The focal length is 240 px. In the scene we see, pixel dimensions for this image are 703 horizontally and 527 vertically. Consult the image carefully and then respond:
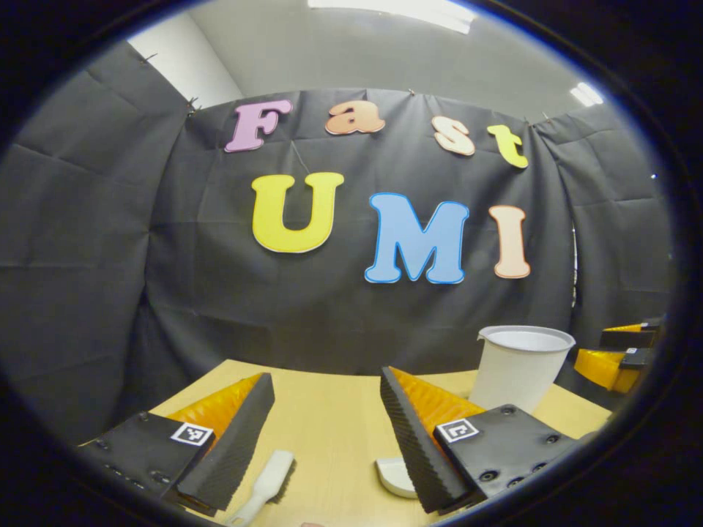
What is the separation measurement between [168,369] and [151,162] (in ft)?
3.56

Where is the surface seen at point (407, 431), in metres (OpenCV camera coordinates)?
(0.028, 0.085, 0.077)

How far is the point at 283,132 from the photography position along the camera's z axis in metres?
0.77

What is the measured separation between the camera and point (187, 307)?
2.404ft

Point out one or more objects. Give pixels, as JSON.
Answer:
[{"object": "broom", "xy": [266, 483]}]

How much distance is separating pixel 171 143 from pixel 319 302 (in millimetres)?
1105

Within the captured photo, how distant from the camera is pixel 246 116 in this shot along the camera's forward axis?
2.486 feet

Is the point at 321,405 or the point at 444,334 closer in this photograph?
the point at 321,405

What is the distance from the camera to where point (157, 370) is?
0.70 meters

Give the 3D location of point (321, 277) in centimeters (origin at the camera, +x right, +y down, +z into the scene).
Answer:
(-9.7, 5.1, 76.5)

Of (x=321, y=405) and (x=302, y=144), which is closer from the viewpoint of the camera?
(x=321, y=405)

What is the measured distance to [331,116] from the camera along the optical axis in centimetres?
77.5

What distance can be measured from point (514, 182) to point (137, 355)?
1894 mm

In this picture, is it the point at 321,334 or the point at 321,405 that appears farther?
the point at 321,334

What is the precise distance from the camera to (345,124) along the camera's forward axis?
2.554 feet

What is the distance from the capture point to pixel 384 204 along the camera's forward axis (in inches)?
30.21

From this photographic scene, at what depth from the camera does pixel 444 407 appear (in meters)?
0.09

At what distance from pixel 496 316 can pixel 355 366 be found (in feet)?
1.96
